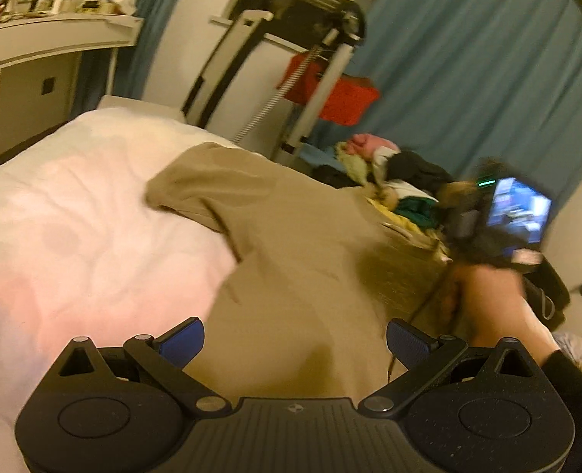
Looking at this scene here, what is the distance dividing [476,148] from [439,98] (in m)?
0.35

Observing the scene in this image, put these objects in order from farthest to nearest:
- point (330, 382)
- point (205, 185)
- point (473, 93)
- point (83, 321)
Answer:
1. point (473, 93)
2. point (205, 185)
3. point (330, 382)
4. point (83, 321)

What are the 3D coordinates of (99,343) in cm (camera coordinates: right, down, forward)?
(-13.6, 7.3, 15.7)

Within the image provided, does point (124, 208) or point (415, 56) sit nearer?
point (124, 208)

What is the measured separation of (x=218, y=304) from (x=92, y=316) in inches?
4.17

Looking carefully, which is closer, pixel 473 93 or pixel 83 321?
pixel 83 321

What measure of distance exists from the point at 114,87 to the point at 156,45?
346 millimetres

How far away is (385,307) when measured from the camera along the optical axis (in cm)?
31.3

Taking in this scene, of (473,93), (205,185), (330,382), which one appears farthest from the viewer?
(473,93)

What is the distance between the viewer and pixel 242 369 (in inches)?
7.67

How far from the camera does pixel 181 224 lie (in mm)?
283

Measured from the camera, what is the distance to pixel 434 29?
1.08m

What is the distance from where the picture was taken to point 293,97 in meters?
1.10

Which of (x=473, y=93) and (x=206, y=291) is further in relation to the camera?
(x=473, y=93)

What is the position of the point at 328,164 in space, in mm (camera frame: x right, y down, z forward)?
(164, -322, 1236)

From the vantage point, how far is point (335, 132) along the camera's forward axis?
141.0 cm

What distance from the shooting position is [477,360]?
7.1 centimetres

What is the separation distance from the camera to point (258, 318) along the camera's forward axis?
0.772ft

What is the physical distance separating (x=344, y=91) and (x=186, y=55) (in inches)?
39.65

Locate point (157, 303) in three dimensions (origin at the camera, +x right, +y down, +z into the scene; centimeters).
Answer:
(-10.7, 5.2, 20.6)

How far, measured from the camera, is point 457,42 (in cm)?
107.7

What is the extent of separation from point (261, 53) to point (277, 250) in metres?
1.48

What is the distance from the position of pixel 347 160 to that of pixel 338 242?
99.7 cm
